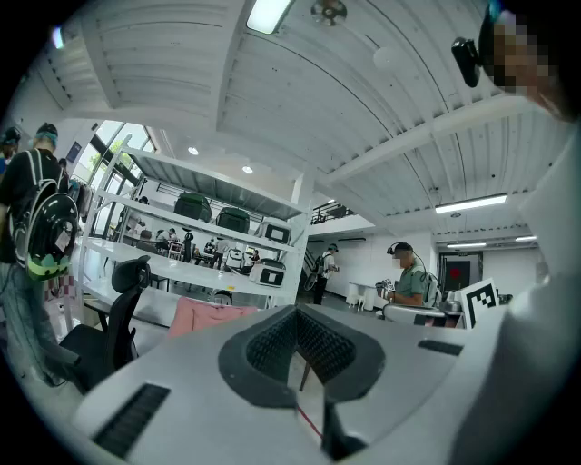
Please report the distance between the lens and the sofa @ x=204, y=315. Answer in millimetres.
Its depth is about 832 millimetres.
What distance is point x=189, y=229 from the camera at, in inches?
About 54.4 inches from the camera.
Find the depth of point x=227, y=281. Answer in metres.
1.098 metres from the camera.
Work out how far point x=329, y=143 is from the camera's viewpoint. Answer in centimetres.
About 164.0 centimetres from the camera.
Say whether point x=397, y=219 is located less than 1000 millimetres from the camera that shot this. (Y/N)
N.
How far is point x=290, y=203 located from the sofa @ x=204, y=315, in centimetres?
Estimated: 121.8 centimetres.
